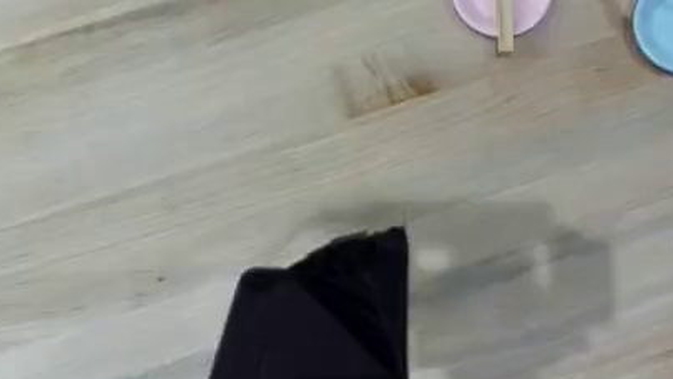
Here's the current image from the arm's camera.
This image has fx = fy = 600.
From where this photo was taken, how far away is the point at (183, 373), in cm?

48.0 cm

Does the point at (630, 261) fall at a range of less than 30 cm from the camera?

No

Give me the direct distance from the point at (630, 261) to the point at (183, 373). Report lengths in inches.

14.0 in

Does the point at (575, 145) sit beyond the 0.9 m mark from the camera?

No

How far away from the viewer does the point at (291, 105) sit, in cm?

48.9 cm

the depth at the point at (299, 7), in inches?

19.5 in

